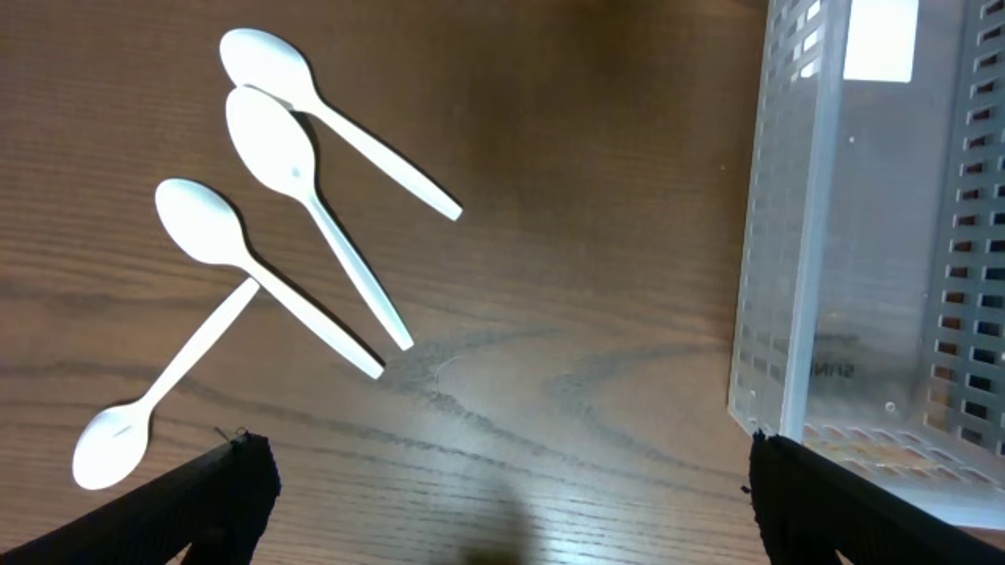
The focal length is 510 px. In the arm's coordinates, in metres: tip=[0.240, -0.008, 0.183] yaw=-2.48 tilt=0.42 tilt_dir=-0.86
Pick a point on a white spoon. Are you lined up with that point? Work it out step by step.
White spoon: pixel (200, 220)
Where the gripper would land: (512, 330)
Error right in the picture: about -0.179 m
Error up in the picture: about 0.062 m
Picture right, in the arm's axes = (cos(yaw), sin(yaw)) = (cos(-2.48), sin(-2.48)) = (-0.789, -0.614)
Picture up, in the arm's axes = (-sin(yaw), cos(yaw)) = (0.614, -0.789)
Move = error right * picture right + error up * picture up = -0.179 * (-0.789, -0.614) + 0.062 * (0.614, -0.789) = (0.179, 0.061) m
Target = tip + move = (0.240, -0.008) + (0.179, 0.061) = (0.419, 0.053) m
Distance to move = sqrt(0.179^2 + 0.061^2) = 0.189 m
Lined up (within 0.02 m)? 0.189 >= 0.02, so no
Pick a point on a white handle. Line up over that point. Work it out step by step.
White handle: pixel (222, 319)
Where the gripper would land: (512, 330)
Error right in the picture: about -0.169 m
Error up in the picture: about 0.005 m
Picture right, in the arm's axes = (cos(yaw), sin(yaw)) = (cos(-2.48), sin(-2.48)) = (-0.789, -0.614)
Picture up, in the arm's axes = (-sin(yaw), cos(yaw)) = (0.614, -0.789)
Move = error right * picture right + error up * picture up = -0.169 * (-0.789, -0.614) + 0.005 * (0.614, -0.789) = (0.136, 0.100) m
Target = tip + move = (0.240, -0.008) + (0.136, 0.100) = (0.376, 0.092) m
Distance to move = sqrt(0.136^2 + 0.100^2) = 0.169 m
Lined up already (within 0.02 m)? 0.169 >= 0.02, so no
